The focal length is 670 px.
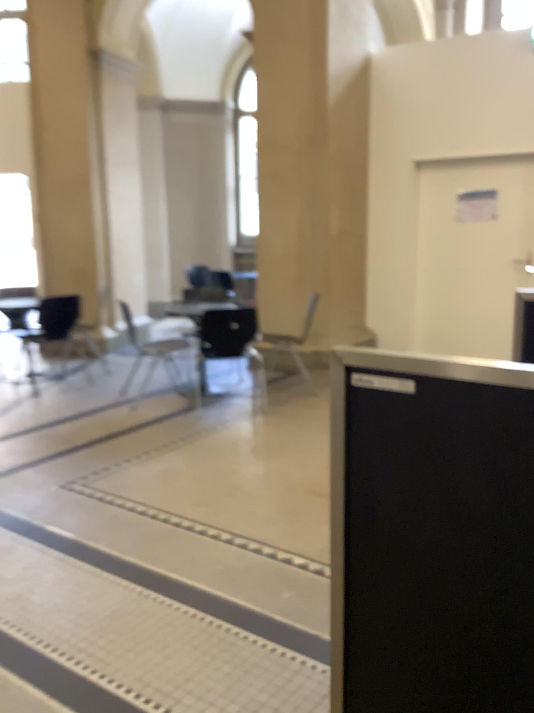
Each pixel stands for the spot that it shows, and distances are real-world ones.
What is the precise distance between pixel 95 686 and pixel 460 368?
1654 millimetres

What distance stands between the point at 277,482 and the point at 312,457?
42cm

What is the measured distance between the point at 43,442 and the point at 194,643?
2.41 meters

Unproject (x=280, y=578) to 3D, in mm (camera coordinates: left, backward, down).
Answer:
(-56, -2682, 881)

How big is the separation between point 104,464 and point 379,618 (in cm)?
300

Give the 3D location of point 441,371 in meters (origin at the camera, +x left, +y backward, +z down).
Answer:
(-0.29, -1.11, 0.02)

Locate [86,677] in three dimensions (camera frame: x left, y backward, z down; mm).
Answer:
(570, -2139, 1011)

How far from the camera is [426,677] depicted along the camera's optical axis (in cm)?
123

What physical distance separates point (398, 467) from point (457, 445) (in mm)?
121

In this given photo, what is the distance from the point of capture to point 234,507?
3381 millimetres

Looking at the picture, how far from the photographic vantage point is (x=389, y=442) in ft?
3.90

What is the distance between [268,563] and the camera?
2813mm

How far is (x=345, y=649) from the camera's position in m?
1.32

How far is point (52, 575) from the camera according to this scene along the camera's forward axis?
2759 mm

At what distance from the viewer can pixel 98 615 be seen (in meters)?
2.46

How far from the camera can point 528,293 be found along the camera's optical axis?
7.04 ft

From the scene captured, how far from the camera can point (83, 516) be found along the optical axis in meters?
3.29
